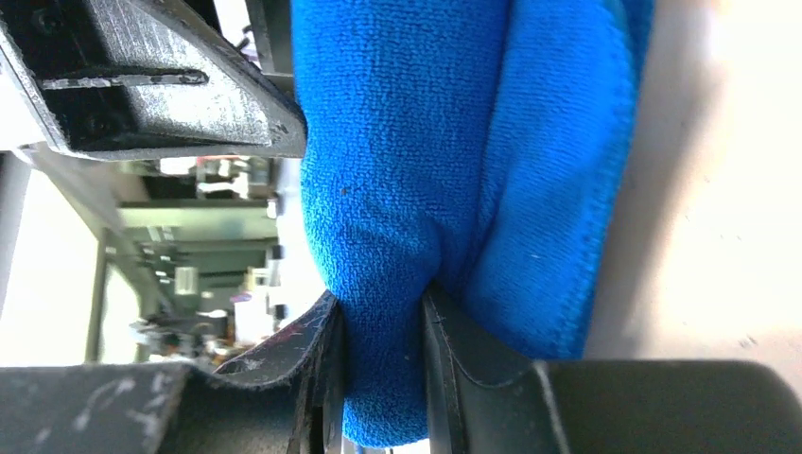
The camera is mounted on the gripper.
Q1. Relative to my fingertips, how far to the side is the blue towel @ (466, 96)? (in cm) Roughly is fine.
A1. right: 2

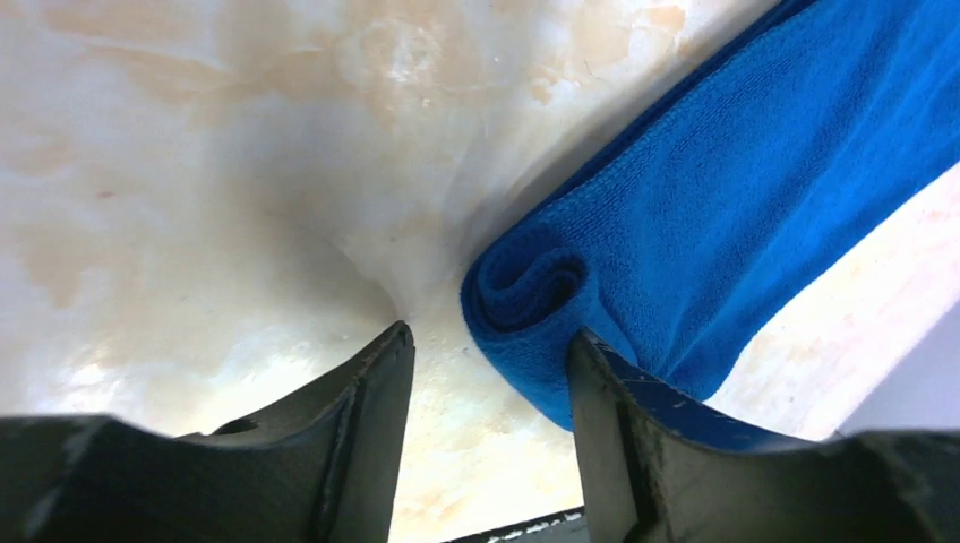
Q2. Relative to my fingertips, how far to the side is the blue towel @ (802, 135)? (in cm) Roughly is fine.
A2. right: 12

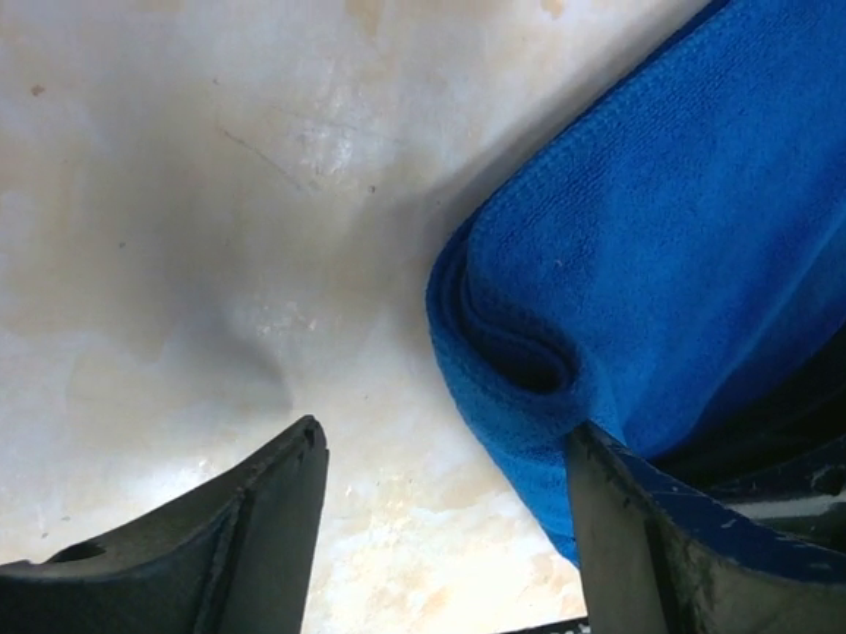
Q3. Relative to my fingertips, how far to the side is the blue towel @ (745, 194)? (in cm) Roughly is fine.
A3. right: 9

